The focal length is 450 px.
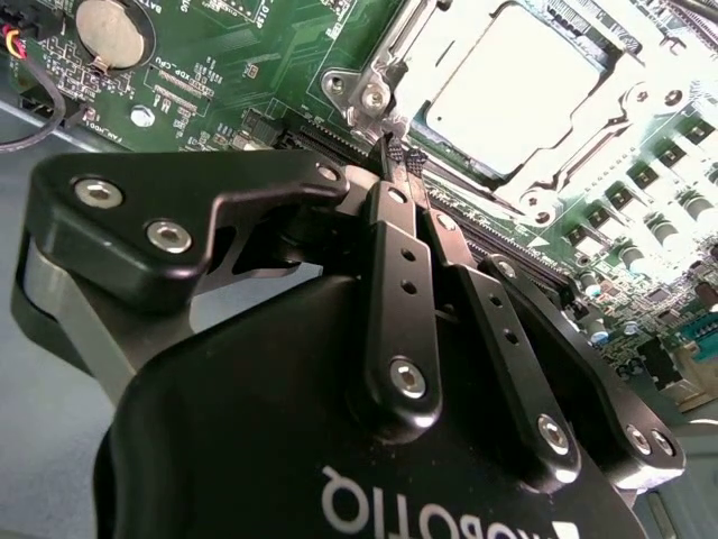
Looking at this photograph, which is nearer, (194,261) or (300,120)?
(194,261)

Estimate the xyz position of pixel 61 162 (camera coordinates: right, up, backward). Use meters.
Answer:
(-0.050, 0.018, -0.075)

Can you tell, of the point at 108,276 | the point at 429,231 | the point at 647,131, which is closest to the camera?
the point at 108,276

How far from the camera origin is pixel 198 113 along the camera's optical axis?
154 millimetres

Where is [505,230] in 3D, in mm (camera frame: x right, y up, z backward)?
(60, 15, -180)

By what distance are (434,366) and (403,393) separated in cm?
1.1

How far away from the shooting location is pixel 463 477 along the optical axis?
0.07 meters

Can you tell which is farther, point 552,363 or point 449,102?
point 449,102

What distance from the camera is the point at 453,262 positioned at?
0.387ft

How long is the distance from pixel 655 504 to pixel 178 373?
19.9 cm

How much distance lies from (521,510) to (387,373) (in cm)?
3.0

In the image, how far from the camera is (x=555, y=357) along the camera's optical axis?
0.357 feet

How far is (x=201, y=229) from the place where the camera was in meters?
0.08

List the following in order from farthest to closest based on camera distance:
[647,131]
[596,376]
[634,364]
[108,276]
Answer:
[634,364]
[647,131]
[596,376]
[108,276]

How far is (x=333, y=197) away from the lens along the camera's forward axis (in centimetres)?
11.5

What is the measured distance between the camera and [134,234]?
0.07 m

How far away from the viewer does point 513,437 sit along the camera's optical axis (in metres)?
0.07

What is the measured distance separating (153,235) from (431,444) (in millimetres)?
57

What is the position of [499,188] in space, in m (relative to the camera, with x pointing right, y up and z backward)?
(0.051, 0.028, -0.159)

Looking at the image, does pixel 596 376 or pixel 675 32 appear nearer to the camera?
pixel 596 376

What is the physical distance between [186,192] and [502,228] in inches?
5.14

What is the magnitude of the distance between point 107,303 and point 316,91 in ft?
0.34

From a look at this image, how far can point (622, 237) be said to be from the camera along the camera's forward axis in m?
0.18
